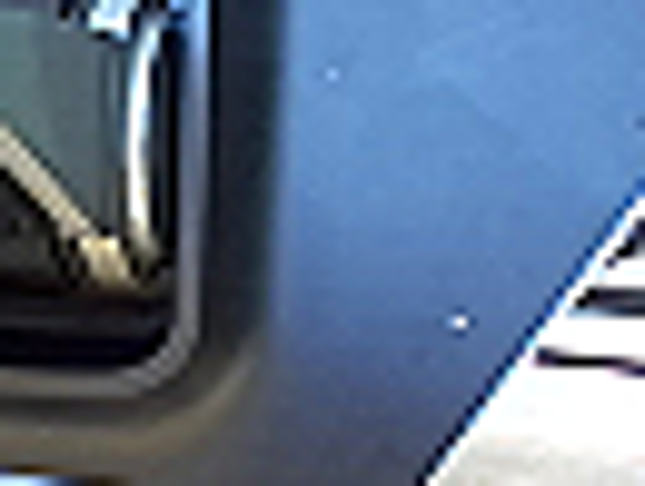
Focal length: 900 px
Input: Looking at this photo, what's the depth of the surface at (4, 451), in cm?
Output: About 41.5 cm.
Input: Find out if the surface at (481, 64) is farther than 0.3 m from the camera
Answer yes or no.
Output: Yes.
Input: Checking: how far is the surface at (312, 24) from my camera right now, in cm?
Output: About 39.6 cm.
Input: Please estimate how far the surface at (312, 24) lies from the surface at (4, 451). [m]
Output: About 0.246 m.
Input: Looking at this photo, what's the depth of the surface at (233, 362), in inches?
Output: About 15.7 in.
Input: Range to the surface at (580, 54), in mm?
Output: About 394 mm.
